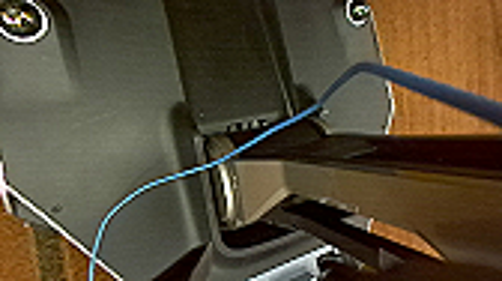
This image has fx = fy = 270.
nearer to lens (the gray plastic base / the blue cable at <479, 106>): The blue cable.
